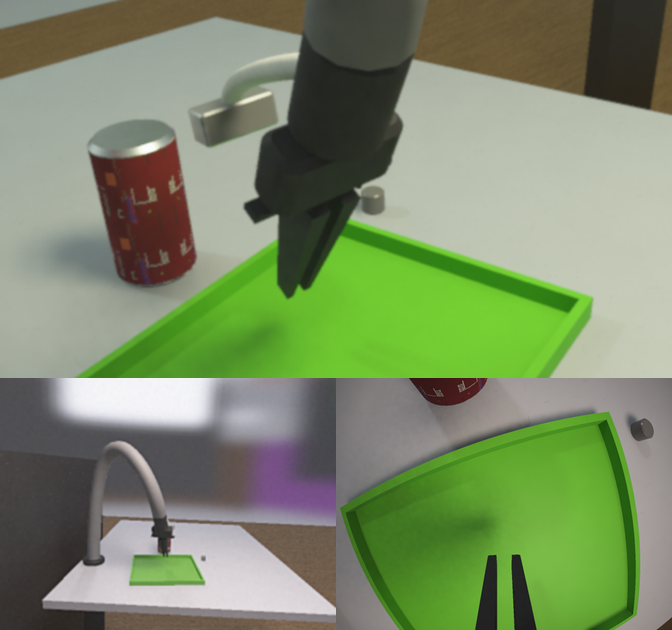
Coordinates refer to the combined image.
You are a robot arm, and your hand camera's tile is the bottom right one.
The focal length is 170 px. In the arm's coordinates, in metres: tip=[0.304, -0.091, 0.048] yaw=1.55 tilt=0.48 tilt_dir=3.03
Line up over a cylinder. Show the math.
Cylinder: pixel (642, 430)
Going straight down, the gripper lands at: (501, 541)
Gap right in the picture ≈ 0.143 m
Gap up in the picture ≈ 0.105 m
Picture right, in the arm's axes = (cos(yaw), sin(yaw)) = (cos(1.55), sin(1.55)) = (0.021, 1.000)
Picture up, in the arm's axes = (-sin(yaw), cos(yaw)) = (-1.000, 0.021)
Move = gap right · picture right + gap up · picture up = 0.143 · (0.021, 1.000) + 0.105 · (-1.000, 0.021) = (-0.102, 0.145) m
Goal = tip + move = (0.304, -0.091) + (-0.102, 0.145) = (0.202, 0.054) m
Distance to move = √((-0.102)² + 0.145²) = 0.177 m
Lined up already (within 0.02 m)? 0.177 ≥ 0.02, so no
